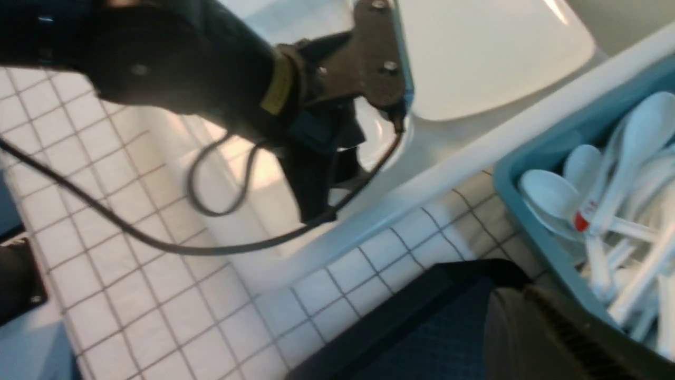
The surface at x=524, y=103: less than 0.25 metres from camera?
No.
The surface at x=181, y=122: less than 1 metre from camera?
Yes.
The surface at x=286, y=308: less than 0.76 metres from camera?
Yes.
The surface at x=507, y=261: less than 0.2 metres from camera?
No.
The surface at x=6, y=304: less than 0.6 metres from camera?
Yes.
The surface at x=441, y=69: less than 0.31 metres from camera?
No.
